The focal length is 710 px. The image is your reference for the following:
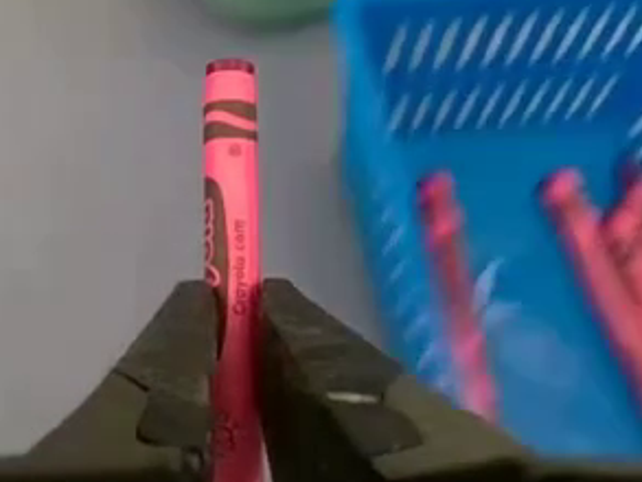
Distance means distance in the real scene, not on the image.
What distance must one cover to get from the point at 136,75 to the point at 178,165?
3.8 cm

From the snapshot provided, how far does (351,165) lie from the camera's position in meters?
0.21

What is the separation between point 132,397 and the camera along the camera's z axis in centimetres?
6.8

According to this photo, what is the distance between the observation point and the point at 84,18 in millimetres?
233

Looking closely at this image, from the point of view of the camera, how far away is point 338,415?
0.07 m

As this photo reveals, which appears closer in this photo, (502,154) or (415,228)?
(415,228)

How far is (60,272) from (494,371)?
0.12 meters

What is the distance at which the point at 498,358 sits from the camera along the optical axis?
0.20 meters

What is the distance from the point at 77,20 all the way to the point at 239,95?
15.4cm

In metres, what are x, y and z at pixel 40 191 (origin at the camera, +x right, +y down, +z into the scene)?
(-0.084, -0.015, 0.202)

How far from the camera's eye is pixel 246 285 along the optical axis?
10.1 centimetres

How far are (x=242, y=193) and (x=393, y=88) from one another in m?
0.11

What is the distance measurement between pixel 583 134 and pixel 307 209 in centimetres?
9.2

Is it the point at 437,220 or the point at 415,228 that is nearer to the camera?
the point at 415,228

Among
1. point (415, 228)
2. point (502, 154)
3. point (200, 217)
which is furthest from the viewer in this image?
point (502, 154)

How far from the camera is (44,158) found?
0.21 metres

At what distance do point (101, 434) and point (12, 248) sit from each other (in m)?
0.15

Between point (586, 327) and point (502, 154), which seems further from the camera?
point (502, 154)

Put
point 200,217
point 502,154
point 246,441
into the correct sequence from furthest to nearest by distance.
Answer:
point 502,154
point 200,217
point 246,441

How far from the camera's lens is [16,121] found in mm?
211

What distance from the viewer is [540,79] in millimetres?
221

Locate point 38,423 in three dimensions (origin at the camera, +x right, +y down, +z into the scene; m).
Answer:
(-0.072, 0.047, 0.174)

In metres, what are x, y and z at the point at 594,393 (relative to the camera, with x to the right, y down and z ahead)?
(0.069, 0.039, 0.206)
